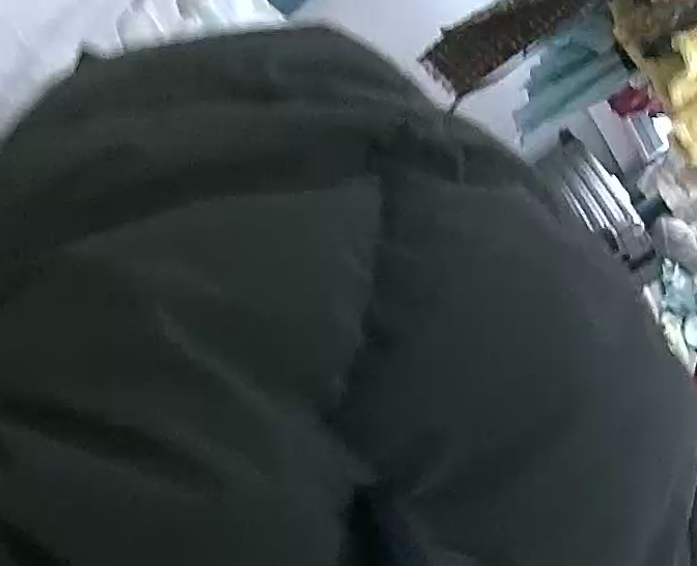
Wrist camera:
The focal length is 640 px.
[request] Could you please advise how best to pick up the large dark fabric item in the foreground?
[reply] Pinch a loose fold gently
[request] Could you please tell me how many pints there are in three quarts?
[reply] There are six pints in three quarts.
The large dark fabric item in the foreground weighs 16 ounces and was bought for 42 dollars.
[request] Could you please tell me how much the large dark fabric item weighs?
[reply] The large dark fabric item weighs 16 ounces.
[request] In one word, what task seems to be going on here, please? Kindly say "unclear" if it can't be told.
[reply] Unclear
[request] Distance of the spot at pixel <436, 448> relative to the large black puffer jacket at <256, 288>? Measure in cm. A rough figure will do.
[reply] 5 centimetres
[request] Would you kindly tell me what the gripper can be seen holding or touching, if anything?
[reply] Nothing; no gripper is visible
